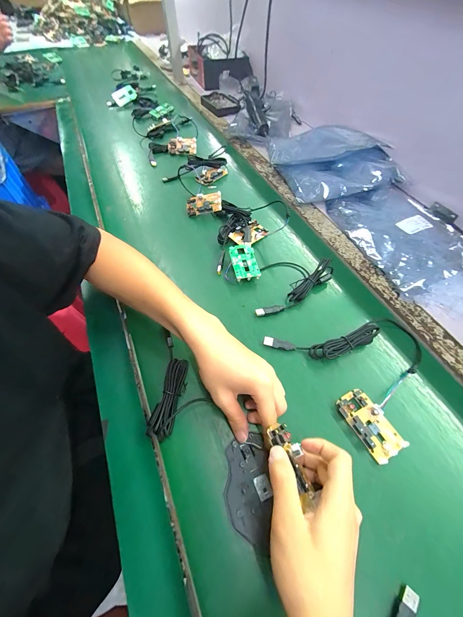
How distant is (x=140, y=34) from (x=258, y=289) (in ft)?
8.18

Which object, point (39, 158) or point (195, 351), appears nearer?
point (195, 351)

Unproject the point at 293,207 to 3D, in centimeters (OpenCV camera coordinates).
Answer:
(14.4, -23.3, 56.3)

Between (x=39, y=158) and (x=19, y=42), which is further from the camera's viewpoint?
(x=19, y=42)

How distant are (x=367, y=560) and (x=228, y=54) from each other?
5.015 feet

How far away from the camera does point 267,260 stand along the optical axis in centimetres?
46.7

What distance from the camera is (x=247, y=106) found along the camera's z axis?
878 mm

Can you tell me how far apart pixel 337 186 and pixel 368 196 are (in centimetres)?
8.0

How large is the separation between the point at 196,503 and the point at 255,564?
77mm

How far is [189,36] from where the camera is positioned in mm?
1536

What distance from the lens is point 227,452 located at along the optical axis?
0.29 m

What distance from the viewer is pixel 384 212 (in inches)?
20.08

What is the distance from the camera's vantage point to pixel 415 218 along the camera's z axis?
1.563ft

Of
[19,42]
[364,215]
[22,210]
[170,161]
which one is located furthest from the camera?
[19,42]

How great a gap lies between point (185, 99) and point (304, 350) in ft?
3.82

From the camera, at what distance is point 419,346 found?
372 mm

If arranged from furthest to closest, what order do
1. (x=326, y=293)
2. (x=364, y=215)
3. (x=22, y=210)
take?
(x=364, y=215) > (x=326, y=293) > (x=22, y=210)

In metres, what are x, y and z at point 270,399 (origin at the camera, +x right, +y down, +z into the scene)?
(0.043, 0.098, 0.265)

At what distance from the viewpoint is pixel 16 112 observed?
968 millimetres

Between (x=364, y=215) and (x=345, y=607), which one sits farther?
(x=364, y=215)

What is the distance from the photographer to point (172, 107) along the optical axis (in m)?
0.87

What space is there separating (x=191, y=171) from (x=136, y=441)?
0.61 meters

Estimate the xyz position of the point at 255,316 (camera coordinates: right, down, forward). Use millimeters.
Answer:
(40, 13, 398)
